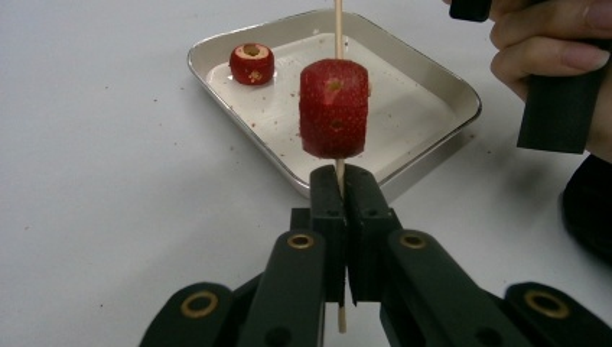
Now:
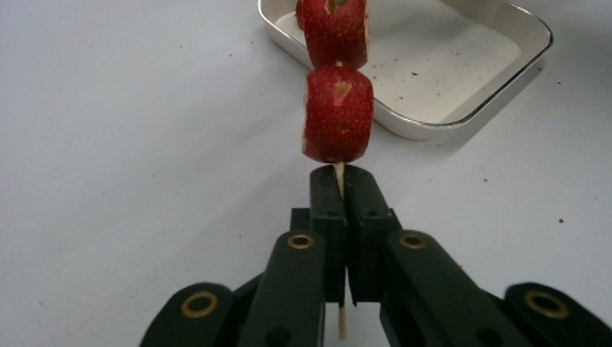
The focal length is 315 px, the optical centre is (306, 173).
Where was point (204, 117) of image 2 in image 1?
[105, 166]
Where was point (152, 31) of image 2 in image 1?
[80, 70]
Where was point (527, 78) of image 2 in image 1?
[458, 145]
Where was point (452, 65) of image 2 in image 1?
[382, 127]
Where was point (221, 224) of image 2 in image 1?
[85, 291]
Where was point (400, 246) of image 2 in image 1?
on the gripper
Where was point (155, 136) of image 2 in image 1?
[44, 183]
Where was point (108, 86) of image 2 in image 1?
[12, 124]
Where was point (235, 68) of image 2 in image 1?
[156, 115]
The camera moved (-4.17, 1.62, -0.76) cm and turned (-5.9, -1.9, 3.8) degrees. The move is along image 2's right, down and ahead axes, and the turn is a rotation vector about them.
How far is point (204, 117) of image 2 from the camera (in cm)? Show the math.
In image 1: (105, 166)
Lens distortion: small
Corrected for the turn = (105, 166) rotated by (5.9, 1.9, -3.8) degrees = (117, 147)
Shift in x = 117 - 204 = -87 px
Pixels from centre = 117 - 306 = -189 px
Depth = (focal length × move right - pixels from centre × move ahead) / shift = (315 × (-4.17) - (-189) × (-0.76)) / (-87) = (-1313.55 - 143.64) / (-87) = -1457.19 / (-87) = 16.7 cm
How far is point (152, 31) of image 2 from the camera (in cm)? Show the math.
In image 1: (80, 70)
Lens distortion: small
Corrected for the turn = (80, 70) rotated by (5.9, 1.9, -3.8) degrees = (80, 51)
Shift in x = 80 - 152 = -72 px
Pixels from centre = 80 - 306 = -226 px
Depth = (focal length × move right - pixels from centre × move ahead) / shift = (315 × (-4.17) - (-226) × (-0.76)) / (-72) = (-1313.55 - 171.76) / (-72) = -1485.31 / (-72) = 20.6 cm
